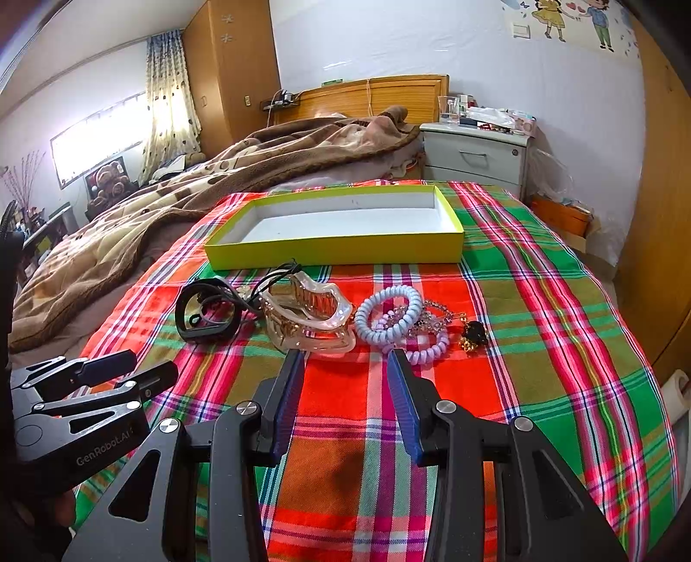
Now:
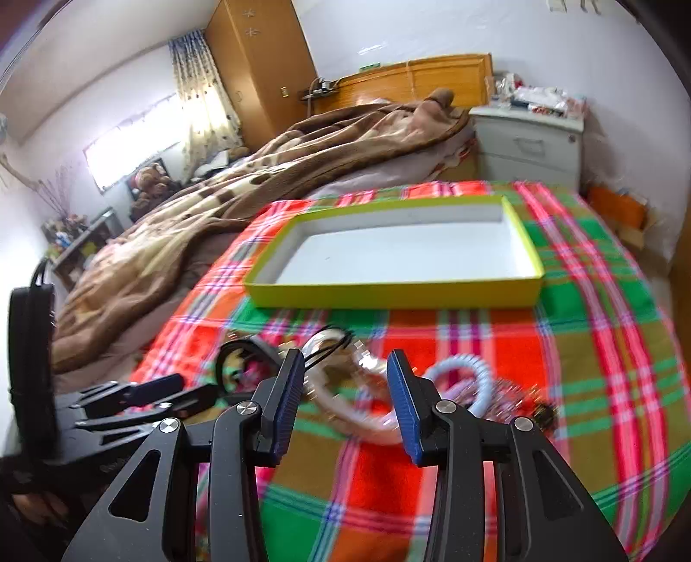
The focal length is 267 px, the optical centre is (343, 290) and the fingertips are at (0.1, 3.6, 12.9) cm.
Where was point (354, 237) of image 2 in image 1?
[303, 218]
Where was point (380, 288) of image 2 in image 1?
[324, 243]
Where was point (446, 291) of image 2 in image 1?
[379, 246]
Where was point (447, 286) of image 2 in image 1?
[380, 239]
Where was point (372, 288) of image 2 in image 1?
[317, 243]
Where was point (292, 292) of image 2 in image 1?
[248, 252]
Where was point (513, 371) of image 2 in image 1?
[440, 301]
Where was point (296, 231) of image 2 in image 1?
[251, 214]
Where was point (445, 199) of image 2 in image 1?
[385, 187]
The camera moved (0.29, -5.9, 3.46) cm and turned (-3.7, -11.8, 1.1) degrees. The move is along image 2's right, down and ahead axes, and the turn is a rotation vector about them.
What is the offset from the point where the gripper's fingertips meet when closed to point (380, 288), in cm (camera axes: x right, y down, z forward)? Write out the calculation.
In image 1: (324, 243)
Lens distortion: small
Corrected for the turn = (324, 243) rotated by (3.7, 11.8, -1.1) degrees = (378, 224)
Parallax in y = 224 - 288 = -64 px
Pixels from centre = 224 - 290 = -66 px
Depth = (focal length × move down - pixels from centre × move ahead) / parallax = (267 × (-5.9) - (-66) × 3.46) / (-64) = (-1575.3 - (-228.36)) / (-64) = -1346.94 / (-64) = 21.0 cm
Right of the camera = (x - centre x) × depth / focal length = (380 - 343) × 21.0 / 267 = 2.9 cm
Down from the camera = (y - centre y) × depth / focal length = (288 - 290) × 21.0 / 267 = -0.2 cm
Offset = (right, down, depth) - fingertips = (2.9, -0.2, 21.0) - (0.1, 3.6, 12.9) = (2.8, -3.8, 8.1) cm
Between the fingers? no
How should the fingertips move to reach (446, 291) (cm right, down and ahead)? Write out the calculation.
In image 1: (379, 246)
Lens distortion: small
Corrected for the turn = (379, 246) rotated by (3.7, 11.8, -1.1) degrees = (437, 224)
Parallax in y = 224 - 291 = -67 px
Pixels from centre = 224 - 290 = -66 px
Depth = (focal length × move down - pixels from centre × move ahead) / parallax = (267 × (-5.9) - (-66) × 3.46) / (-67) = (-1575.3 - (-228.36)) / (-67) = -1346.94 / (-67) = 20.1 cm
Right of the camera ≈ 8.2 cm
Down from the camera ≈ 0.1 cm
Offset = (right, down, depth) - fingertips = (8.2, 0.1, 20.1) - (0.1, 3.6, 12.9) = (8.1, -3.5, 7.2) cm
Between the fingers? no
